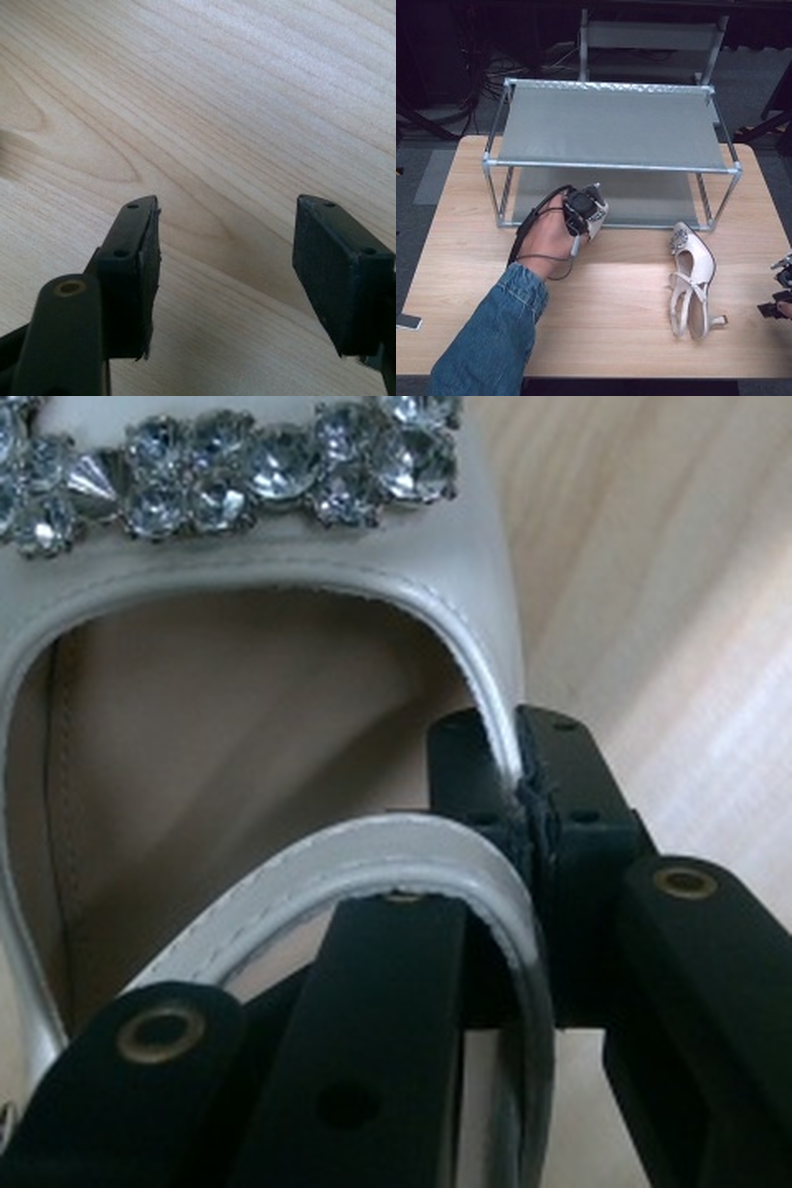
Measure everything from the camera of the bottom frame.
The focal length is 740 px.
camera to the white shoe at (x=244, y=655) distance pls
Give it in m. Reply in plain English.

In this image, the depth of the white shoe at (x=244, y=655) is roughly 0.165 m.

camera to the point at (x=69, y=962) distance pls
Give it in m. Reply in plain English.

In this image, the depth of the point at (x=69, y=962) is roughly 0.162 m.

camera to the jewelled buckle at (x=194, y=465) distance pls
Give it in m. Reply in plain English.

In this image, the depth of the jewelled buckle at (x=194, y=465) is roughly 0.100 m.

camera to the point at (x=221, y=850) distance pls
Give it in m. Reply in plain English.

In this image, the depth of the point at (x=221, y=850) is roughly 0.167 m.

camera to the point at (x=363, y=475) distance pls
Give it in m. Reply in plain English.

In this image, the depth of the point at (x=363, y=475) is roughly 0.099 m.

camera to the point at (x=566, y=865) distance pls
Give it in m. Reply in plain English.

In this image, the depth of the point at (x=566, y=865) is roughly 0.084 m.

